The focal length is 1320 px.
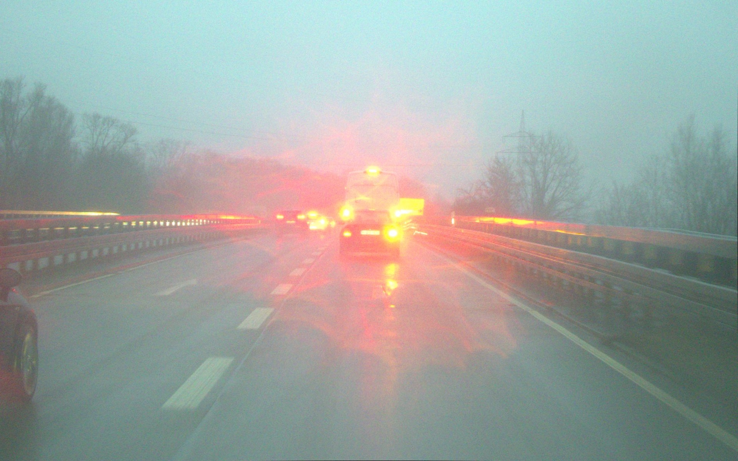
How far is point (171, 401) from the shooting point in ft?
32.6

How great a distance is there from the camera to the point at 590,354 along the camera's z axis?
1374 centimetres

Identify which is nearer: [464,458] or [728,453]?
[464,458]

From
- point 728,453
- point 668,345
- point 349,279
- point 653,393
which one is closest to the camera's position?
point 728,453

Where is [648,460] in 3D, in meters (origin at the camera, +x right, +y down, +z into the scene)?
(1.71, 1.42, 8.01)

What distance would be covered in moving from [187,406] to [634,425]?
3.27 m

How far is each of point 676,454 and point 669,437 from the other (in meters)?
0.68

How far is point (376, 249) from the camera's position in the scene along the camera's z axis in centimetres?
3535

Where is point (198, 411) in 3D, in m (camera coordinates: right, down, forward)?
(-1.25, 1.36, 9.74)

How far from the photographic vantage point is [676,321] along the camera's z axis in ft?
45.6

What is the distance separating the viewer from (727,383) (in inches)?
431

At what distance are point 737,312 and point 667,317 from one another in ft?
6.99

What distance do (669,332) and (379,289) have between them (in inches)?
855

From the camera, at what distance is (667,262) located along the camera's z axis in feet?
53.8

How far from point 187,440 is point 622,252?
11881 millimetres

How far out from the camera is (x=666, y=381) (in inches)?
449

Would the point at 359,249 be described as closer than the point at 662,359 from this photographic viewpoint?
No

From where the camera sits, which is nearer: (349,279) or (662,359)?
(662,359)

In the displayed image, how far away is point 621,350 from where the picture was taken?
534 inches

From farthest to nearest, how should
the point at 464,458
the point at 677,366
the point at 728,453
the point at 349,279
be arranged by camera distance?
the point at 349,279 > the point at 677,366 > the point at 728,453 > the point at 464,458

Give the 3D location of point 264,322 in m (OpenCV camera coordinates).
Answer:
(-1.29, 1.21, 16.71)

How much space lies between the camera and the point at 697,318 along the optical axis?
1358 centimetres

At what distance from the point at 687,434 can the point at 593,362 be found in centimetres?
371
